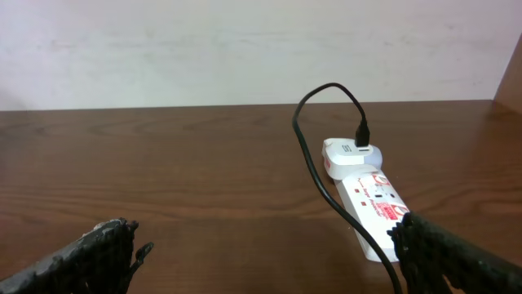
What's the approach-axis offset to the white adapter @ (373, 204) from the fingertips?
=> 172 millimetres
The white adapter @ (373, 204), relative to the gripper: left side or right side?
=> right
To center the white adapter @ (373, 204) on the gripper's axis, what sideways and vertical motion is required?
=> right by 129 millimetres, then down by 112 millimetres
